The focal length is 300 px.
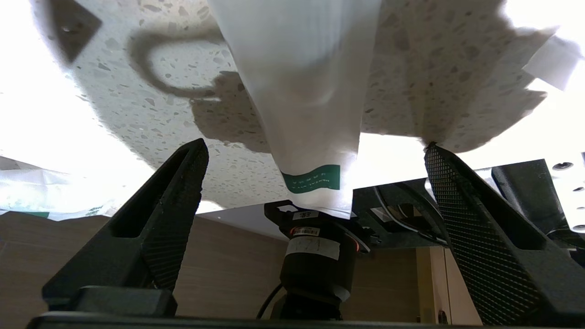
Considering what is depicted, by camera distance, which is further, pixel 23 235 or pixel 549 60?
pixel 23 235

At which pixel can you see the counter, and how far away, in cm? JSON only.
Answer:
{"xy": [173, 119], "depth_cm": 12.2}

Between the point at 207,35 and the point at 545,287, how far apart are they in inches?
4.07

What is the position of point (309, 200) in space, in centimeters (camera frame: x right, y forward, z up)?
(0.8, 16.9, -1.9)

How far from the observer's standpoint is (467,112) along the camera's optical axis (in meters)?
0.101

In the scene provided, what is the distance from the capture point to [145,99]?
0.363ft

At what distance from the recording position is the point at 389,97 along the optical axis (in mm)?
97

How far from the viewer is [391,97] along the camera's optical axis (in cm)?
9.6

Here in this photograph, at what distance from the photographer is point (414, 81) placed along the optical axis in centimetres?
8.9

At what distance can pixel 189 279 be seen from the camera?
143.0 cm

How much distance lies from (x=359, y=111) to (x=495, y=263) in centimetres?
5.8

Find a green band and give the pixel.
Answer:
(314, 180)

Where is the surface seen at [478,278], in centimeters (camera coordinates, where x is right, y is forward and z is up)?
(5.7, 9.2, -3.5)

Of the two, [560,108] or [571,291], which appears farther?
[560,108]

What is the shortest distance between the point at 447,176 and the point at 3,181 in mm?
245

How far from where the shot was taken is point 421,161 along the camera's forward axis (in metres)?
0.139

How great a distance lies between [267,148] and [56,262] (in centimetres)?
126.3

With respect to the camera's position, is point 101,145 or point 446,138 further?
point 101,145

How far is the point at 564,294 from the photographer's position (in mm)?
66
